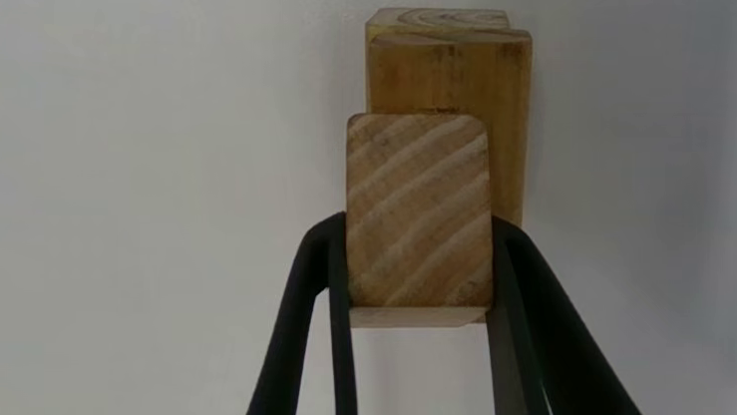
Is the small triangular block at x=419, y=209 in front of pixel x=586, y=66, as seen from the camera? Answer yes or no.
Yes.
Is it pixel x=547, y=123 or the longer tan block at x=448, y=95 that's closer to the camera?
The longer tan block at x=448, y=95 is the nearer one.
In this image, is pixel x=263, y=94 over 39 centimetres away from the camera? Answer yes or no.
No.
